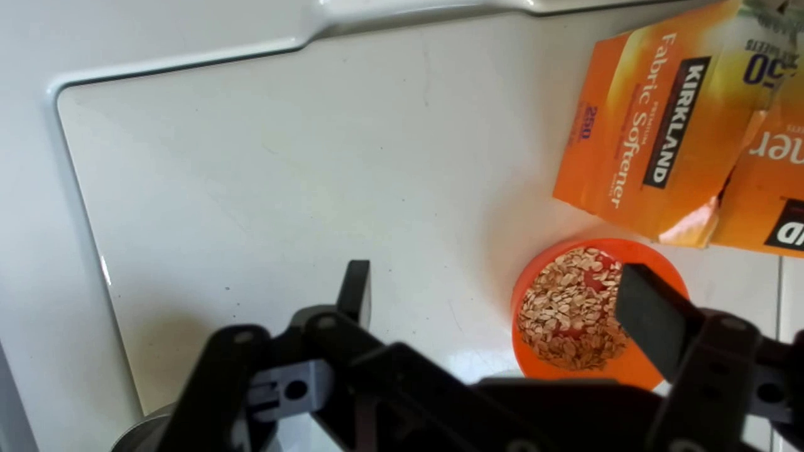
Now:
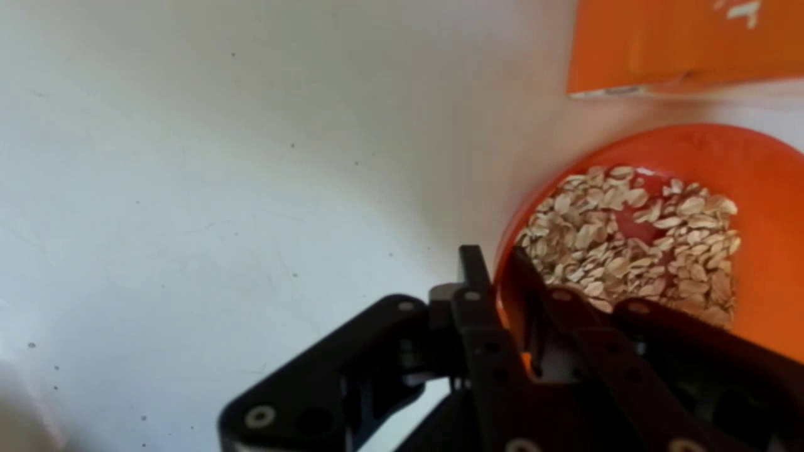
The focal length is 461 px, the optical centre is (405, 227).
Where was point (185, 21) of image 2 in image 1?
[360, 128]
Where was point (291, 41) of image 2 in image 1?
[415, 147]
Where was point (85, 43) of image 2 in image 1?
[303, 130]
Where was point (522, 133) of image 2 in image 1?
[528, 213]
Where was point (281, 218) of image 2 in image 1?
[390, 239]
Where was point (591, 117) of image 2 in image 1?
[565, 210]
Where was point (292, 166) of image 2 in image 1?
[402, 211]
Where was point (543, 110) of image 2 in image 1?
[540, 202]
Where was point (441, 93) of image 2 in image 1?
[489, 186]
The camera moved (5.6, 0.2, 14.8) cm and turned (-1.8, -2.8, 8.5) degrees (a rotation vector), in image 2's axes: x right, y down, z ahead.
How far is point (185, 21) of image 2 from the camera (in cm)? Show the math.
Match in image 1: (360, 128)
Lens distortion: small
With the camera's turn undone = (360, 128) rotated by (1.8, 2.8, -8.5) degrees = (367, 119)
Disparity in x = 367 - 185 = 182 px
Pixels from centre = 367 - 405 = -38 px
Depth = (focal length × move right - pixels from centre × move ahead) / disparity = (461 × 5.6 - (-38) × 14.8) / 182 = (2581.6 - (-562.4)) / 182 = 3144 / 182 = 17.3 cm
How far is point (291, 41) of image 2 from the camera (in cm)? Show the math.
Match in image 1: (415, 147)
Lens distortion: small
With the camera's turn undone = (415, 147) rotated by (1.8, 2.8, -8.5) degrees = (425, 130)
Disparity in x = 425 - 291 = 134 px
Pixels from centre = 425 - 405 = 20 px
Depth = (focal length × move right - pixels from centre × move ahead) / disparity = (461 × 5.6 - 20 × 14.8) / 134 = (2581.6 - 296) / 134 = 2285.6 / 134 = 17.1 cm
